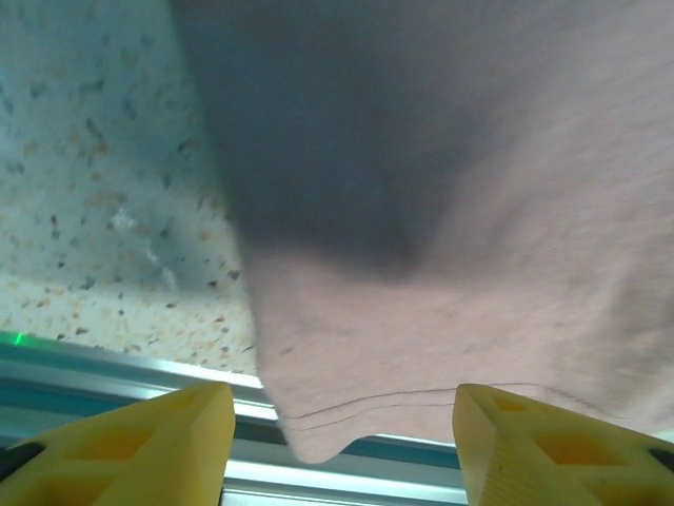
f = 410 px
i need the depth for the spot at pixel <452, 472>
17.1 centimetres
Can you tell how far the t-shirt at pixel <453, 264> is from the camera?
11.6 centimetres
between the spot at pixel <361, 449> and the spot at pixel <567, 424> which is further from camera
the spot at pixel <361, 449>
